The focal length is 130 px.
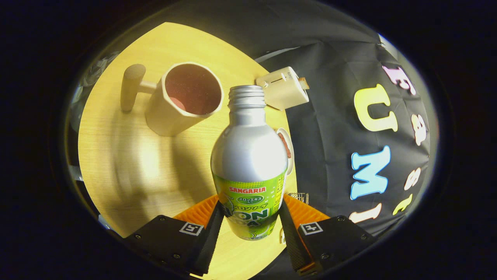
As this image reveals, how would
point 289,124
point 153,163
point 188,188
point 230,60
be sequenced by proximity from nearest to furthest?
point 153,163 → point 188,188 → point 230,60 → point 289,124

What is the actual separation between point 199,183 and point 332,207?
2.464 ft

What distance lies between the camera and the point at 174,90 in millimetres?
190

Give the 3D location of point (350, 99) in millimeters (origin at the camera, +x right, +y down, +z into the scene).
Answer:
(570, -302, 521)

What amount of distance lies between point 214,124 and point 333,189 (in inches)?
27.96

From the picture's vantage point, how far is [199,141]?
0.868 ft

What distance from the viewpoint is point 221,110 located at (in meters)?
0.331

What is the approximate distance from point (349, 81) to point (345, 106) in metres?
0.208

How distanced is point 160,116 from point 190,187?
164 millimetres

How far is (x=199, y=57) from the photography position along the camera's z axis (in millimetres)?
296

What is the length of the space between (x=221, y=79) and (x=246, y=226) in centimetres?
43.6

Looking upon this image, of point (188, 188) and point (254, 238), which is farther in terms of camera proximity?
point (188, 188)

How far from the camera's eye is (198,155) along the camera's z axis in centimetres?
25.5

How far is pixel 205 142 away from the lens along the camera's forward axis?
0.274 metres

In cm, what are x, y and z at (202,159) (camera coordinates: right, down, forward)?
(-10.7, 3.4, 25.9)

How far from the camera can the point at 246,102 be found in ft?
0.271

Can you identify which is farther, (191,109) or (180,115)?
(191,109)

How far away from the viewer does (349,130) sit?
1.783 feet

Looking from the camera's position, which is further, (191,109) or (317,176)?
(317,176)

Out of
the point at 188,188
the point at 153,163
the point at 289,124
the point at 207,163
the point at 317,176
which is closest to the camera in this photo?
the point at 153,163

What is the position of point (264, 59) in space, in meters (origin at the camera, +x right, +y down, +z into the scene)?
(0.101, -0.805, 0.813)

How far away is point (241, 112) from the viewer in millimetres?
85

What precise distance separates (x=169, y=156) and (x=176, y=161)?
0.74 inches
